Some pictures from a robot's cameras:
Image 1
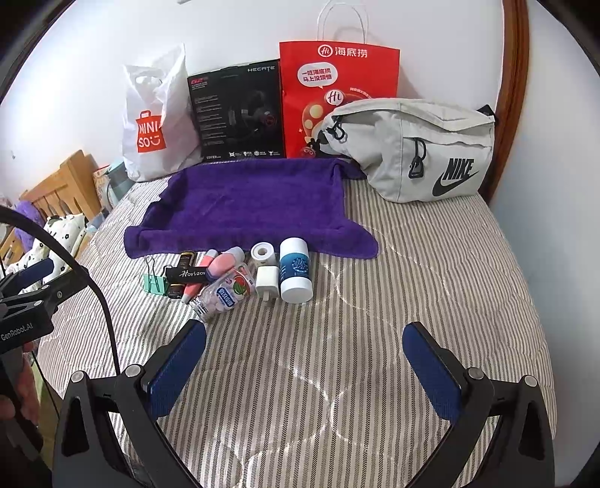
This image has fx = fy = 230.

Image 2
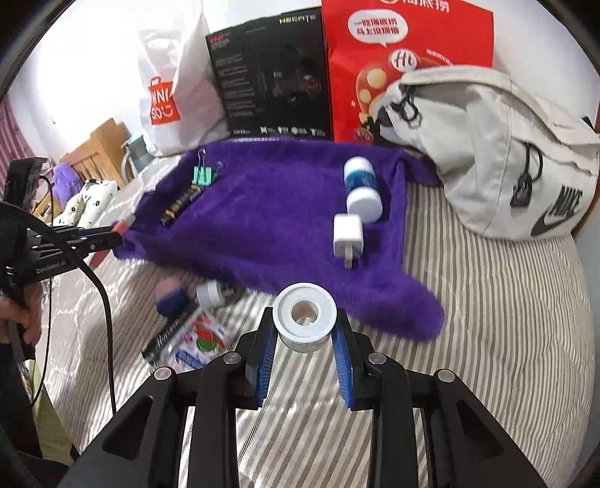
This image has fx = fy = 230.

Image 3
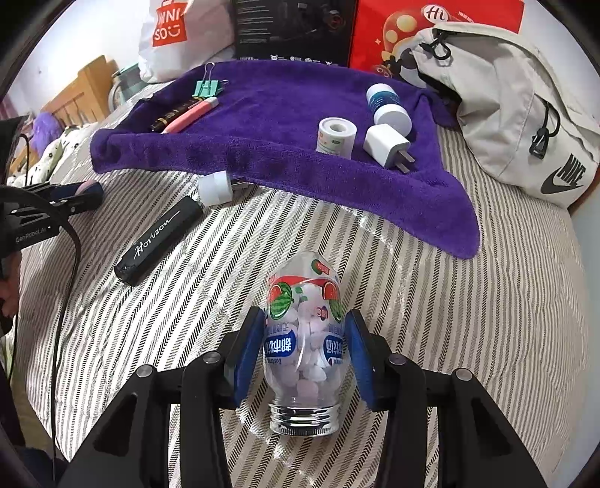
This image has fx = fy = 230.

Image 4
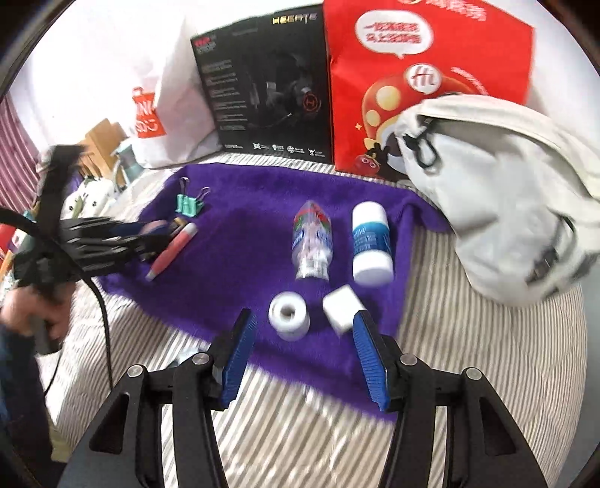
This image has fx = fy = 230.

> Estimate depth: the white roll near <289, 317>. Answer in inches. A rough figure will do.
7 in.
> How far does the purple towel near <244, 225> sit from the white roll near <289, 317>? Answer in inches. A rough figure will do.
5 in.
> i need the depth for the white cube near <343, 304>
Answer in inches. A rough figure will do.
7 in.
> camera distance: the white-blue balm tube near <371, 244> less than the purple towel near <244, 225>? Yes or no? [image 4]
Yes.
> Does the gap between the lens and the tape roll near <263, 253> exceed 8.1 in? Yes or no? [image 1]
Yes.
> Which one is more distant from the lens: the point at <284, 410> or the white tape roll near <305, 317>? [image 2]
The point at <284, 410>.
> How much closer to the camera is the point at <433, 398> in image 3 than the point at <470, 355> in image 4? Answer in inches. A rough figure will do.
4 in.
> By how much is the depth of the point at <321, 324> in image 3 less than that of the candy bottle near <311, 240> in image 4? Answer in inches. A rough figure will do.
4 in.
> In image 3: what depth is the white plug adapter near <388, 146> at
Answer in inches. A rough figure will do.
6 in.
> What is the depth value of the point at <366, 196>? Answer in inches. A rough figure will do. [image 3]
6 in.
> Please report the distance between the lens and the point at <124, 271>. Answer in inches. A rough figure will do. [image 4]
9 in.
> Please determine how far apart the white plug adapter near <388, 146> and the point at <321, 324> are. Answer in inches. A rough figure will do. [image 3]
6 in.
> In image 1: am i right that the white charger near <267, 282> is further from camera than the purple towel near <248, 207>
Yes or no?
No.
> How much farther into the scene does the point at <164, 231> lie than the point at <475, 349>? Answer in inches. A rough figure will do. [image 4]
2 in.
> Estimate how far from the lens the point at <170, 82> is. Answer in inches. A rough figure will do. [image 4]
9 in.
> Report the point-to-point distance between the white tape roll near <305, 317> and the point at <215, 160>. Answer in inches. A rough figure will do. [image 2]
13 in.
